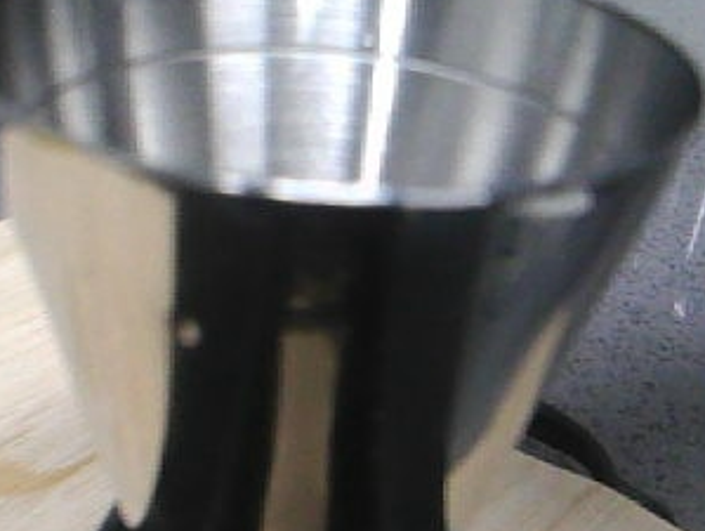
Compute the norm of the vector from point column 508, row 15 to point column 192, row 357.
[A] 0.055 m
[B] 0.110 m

A

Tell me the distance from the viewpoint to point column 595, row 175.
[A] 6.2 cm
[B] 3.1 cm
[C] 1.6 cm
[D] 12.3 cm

A

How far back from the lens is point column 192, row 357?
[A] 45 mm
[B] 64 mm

B

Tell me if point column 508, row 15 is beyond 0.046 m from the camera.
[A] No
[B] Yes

B

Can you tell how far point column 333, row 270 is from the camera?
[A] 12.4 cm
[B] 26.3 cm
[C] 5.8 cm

C

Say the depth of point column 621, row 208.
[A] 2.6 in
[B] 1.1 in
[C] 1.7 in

A

